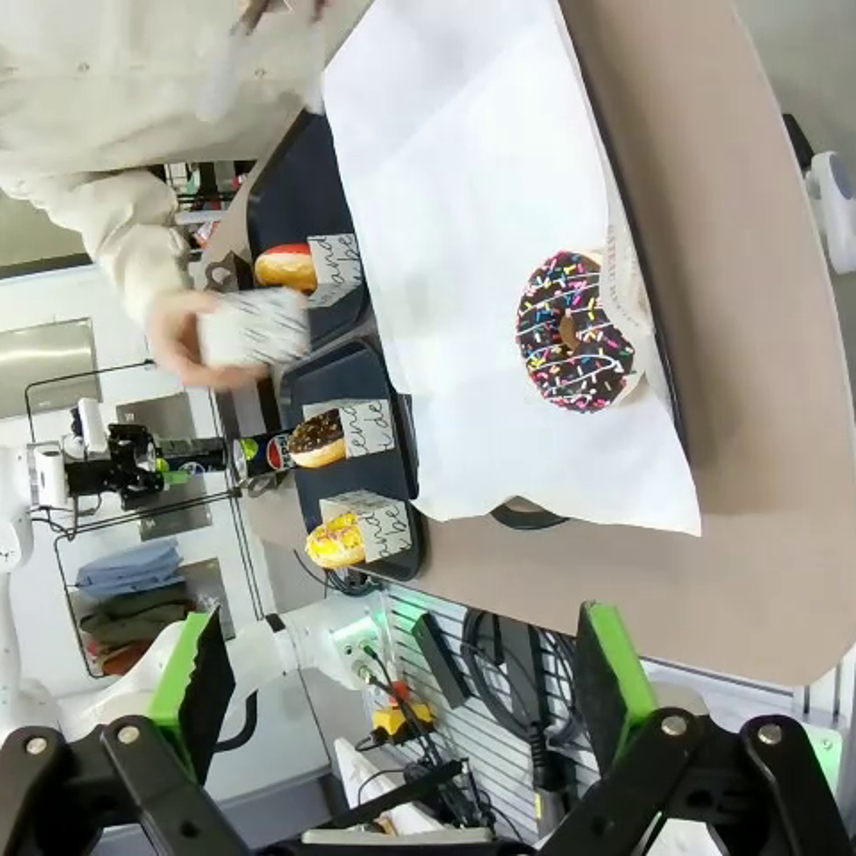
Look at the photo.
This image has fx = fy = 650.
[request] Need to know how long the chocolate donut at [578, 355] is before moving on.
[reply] Roughly 3.4 inches
